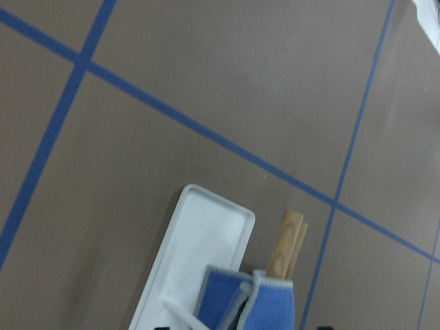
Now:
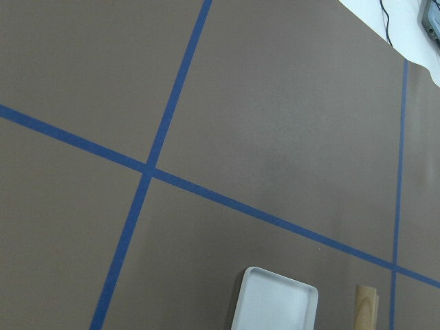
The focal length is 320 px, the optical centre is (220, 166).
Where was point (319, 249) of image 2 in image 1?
[264, 176]
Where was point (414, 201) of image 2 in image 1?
[369, 143]
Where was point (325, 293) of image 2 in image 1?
[263, 219]
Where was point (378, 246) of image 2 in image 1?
[324, 181]
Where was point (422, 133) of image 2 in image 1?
[393, 75]
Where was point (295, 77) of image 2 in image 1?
out of view
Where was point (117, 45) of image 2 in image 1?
out of view
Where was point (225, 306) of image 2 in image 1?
[155, 221]
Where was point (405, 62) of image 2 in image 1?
out of view
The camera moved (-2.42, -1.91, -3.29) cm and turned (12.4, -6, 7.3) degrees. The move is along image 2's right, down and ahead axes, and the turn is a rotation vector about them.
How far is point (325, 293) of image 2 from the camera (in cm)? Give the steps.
Match in image 1: (263, 219)
Lens distortion: small
Corrected for the turn = (263, 219) rotated by (-12.4, 6, -7.3) degrees = (313, 287)
Shift in x = 313 - 325 = -12 px
Pixels from centre = 313 - 220 = 93 px
Depth = (focal length * move right - pixels from centre * move ahead) / shift = (320 * (-2.42) - 93 * (-3.29)) / (-12) = (-774.4 - (-305.97)) / (-12) = -468.43 / (-12) = 39.0 cm
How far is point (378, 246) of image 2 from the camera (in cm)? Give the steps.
Match in image 1: (324, 181)
Lens distortion: small
Corrected for the turn = (324, 181) rotated by (-12.4, 6, -7.3) degrees = (372, 237)
Shift in y = 237 - 246 = -9 px, too small to triangulate
Depth: about 45.1 cm
